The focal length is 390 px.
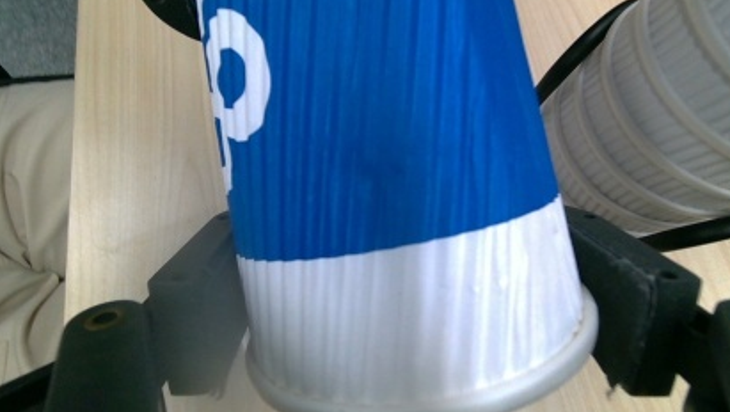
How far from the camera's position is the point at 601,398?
22.1 centimetres

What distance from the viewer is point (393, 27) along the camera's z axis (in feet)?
0.152

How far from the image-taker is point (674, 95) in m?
0.101

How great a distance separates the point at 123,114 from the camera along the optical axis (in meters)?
0.250

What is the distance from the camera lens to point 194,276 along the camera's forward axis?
0.067 metres

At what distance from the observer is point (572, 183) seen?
147mm

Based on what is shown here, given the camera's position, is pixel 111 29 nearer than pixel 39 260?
Yes

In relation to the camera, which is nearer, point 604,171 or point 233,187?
point 233,187

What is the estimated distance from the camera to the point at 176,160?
0.797 ft

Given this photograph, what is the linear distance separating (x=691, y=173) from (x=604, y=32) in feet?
0.187

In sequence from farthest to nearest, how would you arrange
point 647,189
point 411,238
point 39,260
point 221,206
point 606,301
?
point 39,260 > point 221,206 > point 647,189 > point 606,301 > point 411,238

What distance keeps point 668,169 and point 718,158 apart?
1.2 centimetres

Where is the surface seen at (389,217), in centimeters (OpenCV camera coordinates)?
(0.3, 0.1, 5.1)

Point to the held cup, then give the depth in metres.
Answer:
(407, 226), 0.051 metres

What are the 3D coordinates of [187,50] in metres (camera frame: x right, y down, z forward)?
(-0.124, -0.109, 0.267)

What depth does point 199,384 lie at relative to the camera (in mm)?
70

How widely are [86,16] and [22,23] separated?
1036mm
